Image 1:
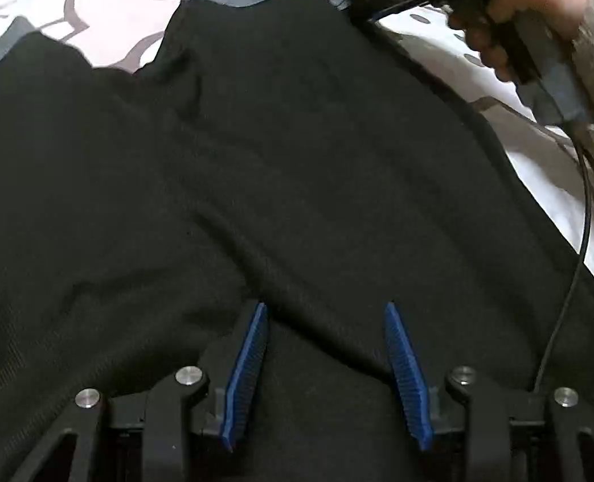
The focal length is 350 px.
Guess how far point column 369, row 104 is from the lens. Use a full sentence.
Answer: From where the picture was taken, point column 369, row 104 is about 18.5 centimetres away.
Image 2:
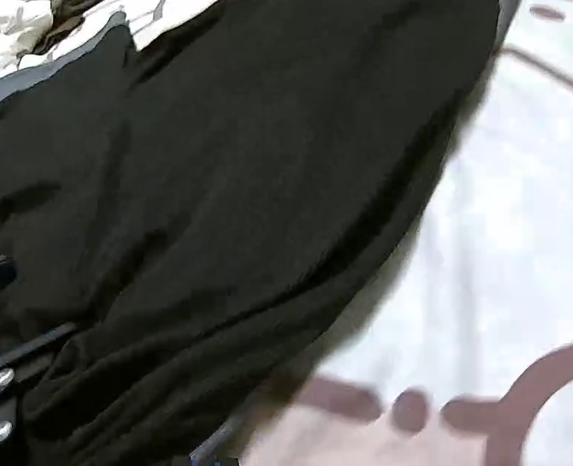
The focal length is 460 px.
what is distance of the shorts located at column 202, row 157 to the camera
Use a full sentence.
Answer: The shorts located at column 202, row 157 appears at a camera distance of 23.2 centimetres.
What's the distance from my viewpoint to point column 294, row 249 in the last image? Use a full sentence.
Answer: The z-distance from the camera to point column 294, row 249 in the last image is 17.5 centimetres.
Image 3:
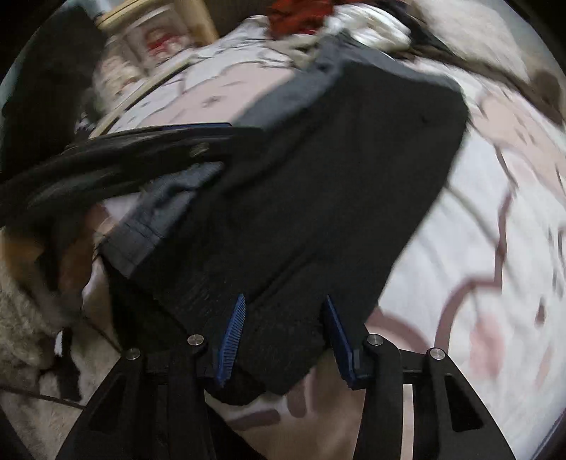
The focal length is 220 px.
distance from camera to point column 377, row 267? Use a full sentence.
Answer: The distance between the lens and point column 377, row 267 is 12.2 centimetres.
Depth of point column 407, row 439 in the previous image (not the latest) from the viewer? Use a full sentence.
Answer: The range from the camera to point column 407, row 439 in the previous image (not the latest) is 12.0 centimetres.
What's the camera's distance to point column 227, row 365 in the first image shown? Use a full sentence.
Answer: Measured from the camera, point column 227, row 365 in the first image shown is 8.4 centimetres away.
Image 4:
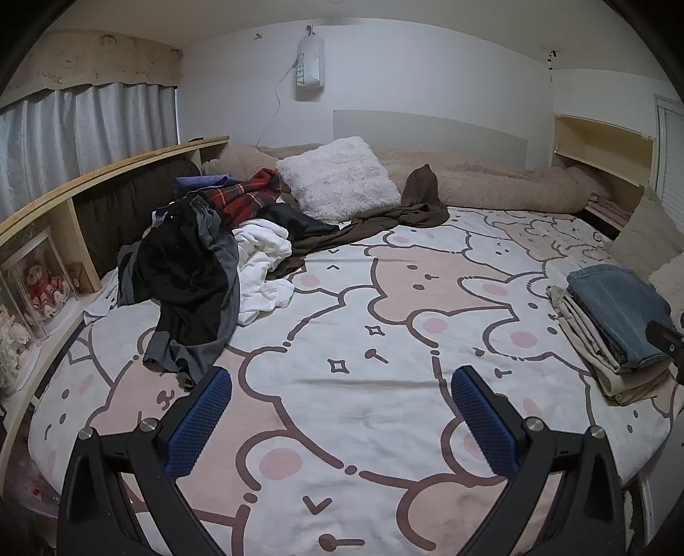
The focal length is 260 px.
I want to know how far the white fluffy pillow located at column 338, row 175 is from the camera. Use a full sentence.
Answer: The range from the camera to the white fluffy pillow located at column 338, row 175 is 86.1 centimetres.
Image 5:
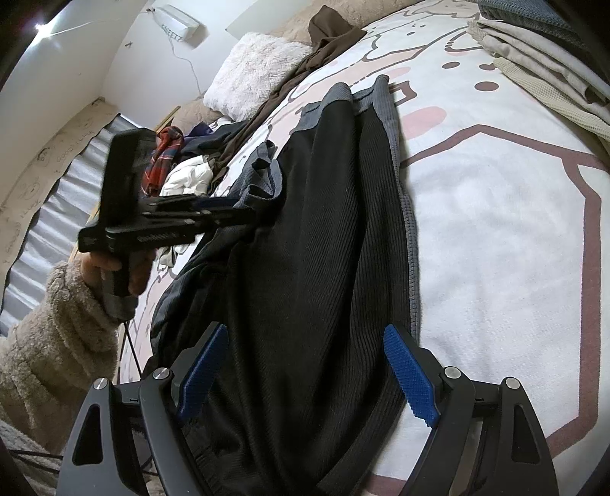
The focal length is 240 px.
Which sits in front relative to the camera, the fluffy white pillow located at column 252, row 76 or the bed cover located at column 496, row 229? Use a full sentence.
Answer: Of the fluffy white pillow located at column 252, row 76 and the bed cover located at column 496, row 229, nearest the camera position is the bed cover.
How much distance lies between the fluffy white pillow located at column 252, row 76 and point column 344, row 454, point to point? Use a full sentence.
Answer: The straight-line distance between the fluffy white pillow located at column 252, row 76 and point column 344, row 454 is 91.6 centimetres.
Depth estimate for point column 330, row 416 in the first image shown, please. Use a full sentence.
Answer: From the lens, point column 330, row 416 in the first image shown is about 10.4 centimetres away.
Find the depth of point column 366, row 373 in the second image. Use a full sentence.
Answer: Point column 366, row 373 in the second image sits 13.9 centimetres from the camera.
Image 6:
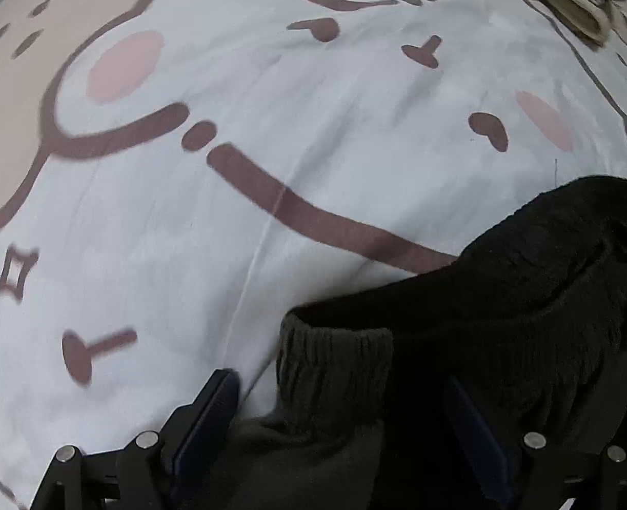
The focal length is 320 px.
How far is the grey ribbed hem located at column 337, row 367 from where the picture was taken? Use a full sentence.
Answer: The distance between the lens and the grey ribbed hem located at column 337, row 367 is 9.2 centimetres.
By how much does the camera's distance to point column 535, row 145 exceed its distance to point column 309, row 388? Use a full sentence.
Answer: With point column 309, row 388 set to zero depth, point column 535, row 145 sits at 2.4 centimetres.
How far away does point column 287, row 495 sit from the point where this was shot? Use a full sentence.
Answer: The estimated depth of point column 287, row 495 from the camera is 8.1 centimetres.
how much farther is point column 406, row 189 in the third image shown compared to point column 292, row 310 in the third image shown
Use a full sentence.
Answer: Subtracting the depth of point column 292, row 310 in the third image shown from that of point column 406, row 189 in the third image shown gives 2.2 centimetres.
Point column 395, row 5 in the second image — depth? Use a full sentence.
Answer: The range from the camera to point column 395, row 5 in the second image is 27.3 centimetres.
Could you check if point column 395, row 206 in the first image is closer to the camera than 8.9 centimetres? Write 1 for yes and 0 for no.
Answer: 0
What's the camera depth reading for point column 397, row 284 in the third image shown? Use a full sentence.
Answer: The camera is separated from point column 397, row 284 in the third image shown by 11.6 centimetres.
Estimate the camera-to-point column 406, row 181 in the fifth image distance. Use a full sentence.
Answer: Point column 406, row 181 in the fifth image sits 14.7 centimetres from the camera.
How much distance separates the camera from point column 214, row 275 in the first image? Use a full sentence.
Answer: Along the camera's viewing axis, point column 214, row 275 in the first image is 12.5 centimetres out.
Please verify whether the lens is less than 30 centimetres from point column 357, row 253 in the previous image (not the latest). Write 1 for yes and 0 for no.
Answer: 1
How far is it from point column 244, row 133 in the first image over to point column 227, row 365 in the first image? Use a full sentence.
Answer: The vector from point column 244, row 133 in the first image to point column 227, row 365 in the first image has a length of 11.6 centimetres.
